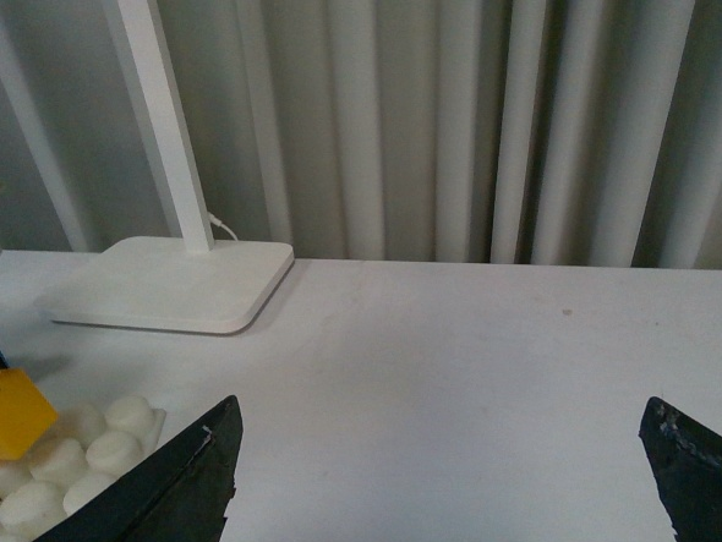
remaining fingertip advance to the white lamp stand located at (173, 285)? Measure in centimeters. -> 32.9 centimeters.
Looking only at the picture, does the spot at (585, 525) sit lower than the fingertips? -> Yes.
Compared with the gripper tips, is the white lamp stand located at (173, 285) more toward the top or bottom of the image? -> The white lamp stand located at (173, 285) is closer to the top edge than the gripper tips.
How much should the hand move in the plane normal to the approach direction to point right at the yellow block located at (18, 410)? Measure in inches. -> The gripper should go 7.7 inches left and 4.0 inches down.
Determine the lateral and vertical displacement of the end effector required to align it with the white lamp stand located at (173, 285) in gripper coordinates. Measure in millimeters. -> Shift 217 millimeters left and 150 millimeters down.
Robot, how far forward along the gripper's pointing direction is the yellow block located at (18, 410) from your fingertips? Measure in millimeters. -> Roughly 106 millimeters.
